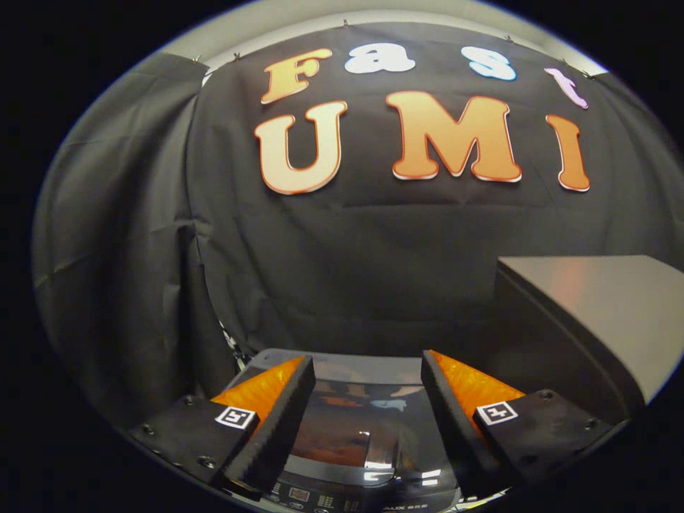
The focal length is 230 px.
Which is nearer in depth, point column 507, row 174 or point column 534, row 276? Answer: point column 534, row 276
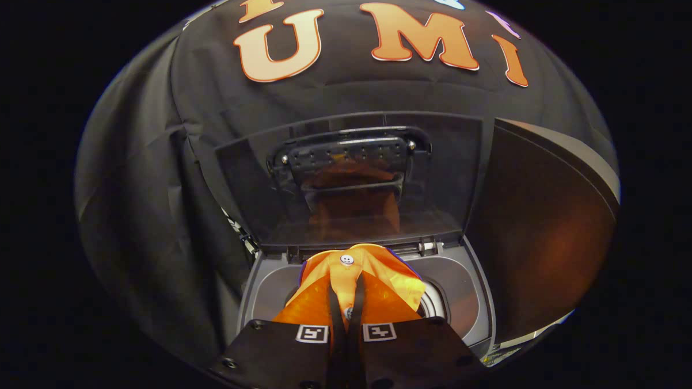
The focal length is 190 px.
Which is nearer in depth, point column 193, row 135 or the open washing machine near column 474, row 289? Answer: open washing machine near column 474, row 289
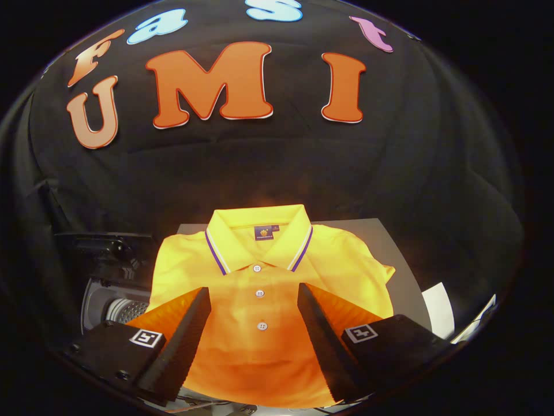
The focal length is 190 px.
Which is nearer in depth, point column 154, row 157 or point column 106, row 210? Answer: point column 154, row 157
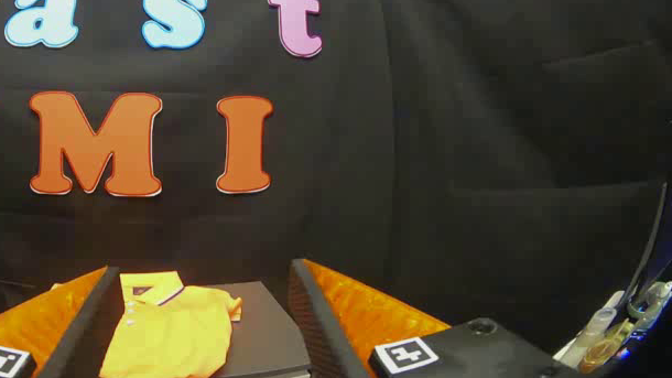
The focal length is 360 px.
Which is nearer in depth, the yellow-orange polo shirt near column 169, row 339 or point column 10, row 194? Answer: yellow-orange polo shirt near column 169, row 339
